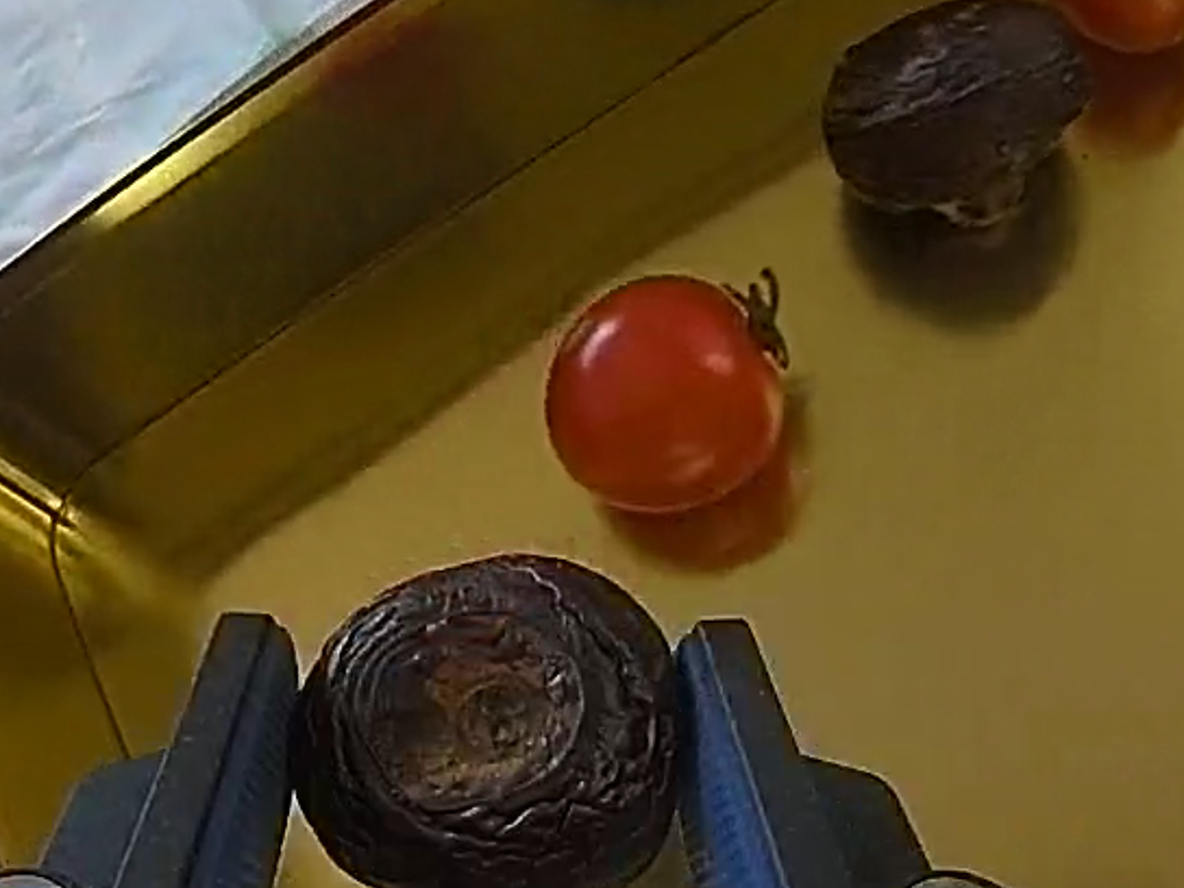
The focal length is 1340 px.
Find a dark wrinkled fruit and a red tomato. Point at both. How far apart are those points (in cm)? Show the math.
Dark wrinkled fruit: at (488, 721), depth ≈ 10.6 cm
Red tomato: at (669, 377), depth ≈ 16.9 cm
Gap across the image ≈ 3.4 cm
Depth gap = 16.9 − 10.6 = 6.3 cm
Straight-line distance = √(gap across the image² + depth gap²) = √(3.4² + 6.3²) = 7.2 cm
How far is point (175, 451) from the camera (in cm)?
22.0
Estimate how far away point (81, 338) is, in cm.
19.9
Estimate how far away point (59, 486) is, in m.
0.214
